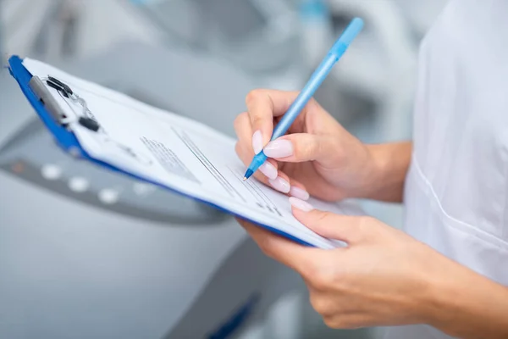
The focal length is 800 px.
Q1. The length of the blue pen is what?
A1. 16.4 cm.

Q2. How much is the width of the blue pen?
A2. 0.9 cm.

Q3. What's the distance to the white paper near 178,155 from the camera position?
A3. 59.9 cm.

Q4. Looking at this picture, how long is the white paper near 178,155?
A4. 27.2 cm.

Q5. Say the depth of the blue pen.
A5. 65.9 cm.

